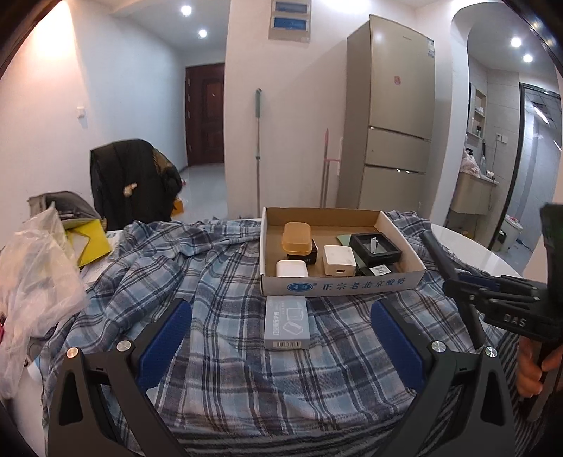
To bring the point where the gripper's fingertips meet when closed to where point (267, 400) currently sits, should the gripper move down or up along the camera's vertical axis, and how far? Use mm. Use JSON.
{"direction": "down", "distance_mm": 109}

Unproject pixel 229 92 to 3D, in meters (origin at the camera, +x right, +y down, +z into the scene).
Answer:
(-0.390, -1.098, 1.343)

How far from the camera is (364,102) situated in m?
1.118

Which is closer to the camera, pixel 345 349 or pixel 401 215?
pixel 345 349

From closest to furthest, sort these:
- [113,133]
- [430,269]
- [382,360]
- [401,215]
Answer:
[382,360]
[430,269]
[401,215]
[113,133]

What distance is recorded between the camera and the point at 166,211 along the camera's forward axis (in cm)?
136.0

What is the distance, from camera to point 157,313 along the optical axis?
0.752 feet

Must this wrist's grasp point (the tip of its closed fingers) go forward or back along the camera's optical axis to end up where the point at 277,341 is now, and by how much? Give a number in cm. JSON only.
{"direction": "forward", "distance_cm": 6.9}

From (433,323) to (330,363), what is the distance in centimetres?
16.2

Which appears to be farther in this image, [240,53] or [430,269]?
[240,53]

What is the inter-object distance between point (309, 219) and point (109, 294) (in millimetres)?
370

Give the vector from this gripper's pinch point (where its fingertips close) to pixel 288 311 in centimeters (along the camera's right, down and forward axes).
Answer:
(0.8, 4.8, 10.0)

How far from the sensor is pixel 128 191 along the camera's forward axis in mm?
1099

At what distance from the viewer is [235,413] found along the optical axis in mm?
137

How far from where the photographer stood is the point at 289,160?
5.420ft

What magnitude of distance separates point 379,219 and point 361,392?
34.0 cm

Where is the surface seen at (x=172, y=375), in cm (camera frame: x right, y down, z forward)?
(-10.7, 13.6, 16.2)

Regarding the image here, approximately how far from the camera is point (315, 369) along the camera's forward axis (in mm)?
184

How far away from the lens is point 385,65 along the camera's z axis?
88.5 cm

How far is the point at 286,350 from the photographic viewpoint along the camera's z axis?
0.205 meters

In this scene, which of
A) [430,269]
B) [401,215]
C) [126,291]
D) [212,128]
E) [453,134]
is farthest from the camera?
[212,128]

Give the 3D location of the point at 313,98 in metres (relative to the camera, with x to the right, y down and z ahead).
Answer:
(0.247, -1.077, 1.410)

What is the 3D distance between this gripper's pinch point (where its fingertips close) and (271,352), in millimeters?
111

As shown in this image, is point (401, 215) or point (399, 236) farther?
point (401, 215)

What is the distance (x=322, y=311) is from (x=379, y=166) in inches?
50.20

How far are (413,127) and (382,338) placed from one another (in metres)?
1.507

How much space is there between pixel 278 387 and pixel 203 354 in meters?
0.078
